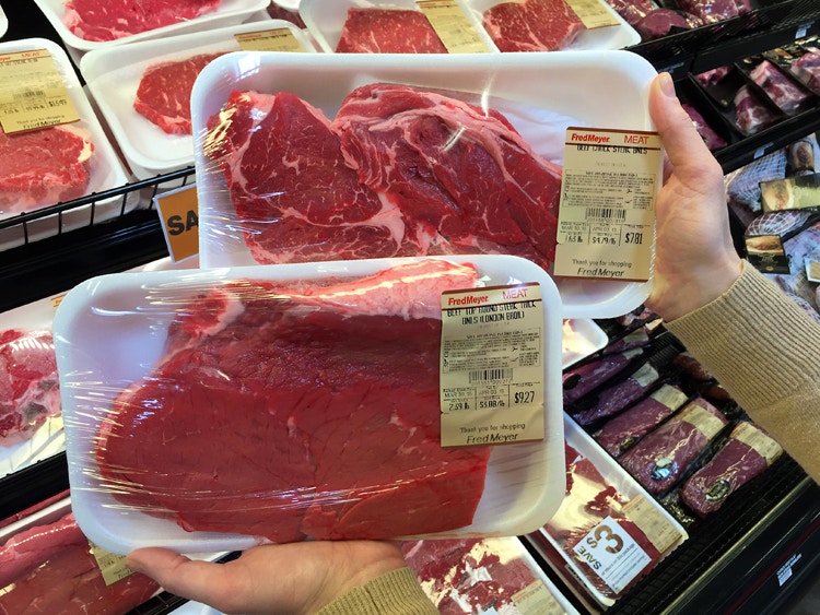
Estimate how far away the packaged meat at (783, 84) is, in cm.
78.3
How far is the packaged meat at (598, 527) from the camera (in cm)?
61.0
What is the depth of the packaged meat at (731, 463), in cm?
66.2
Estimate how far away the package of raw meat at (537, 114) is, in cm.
45.6
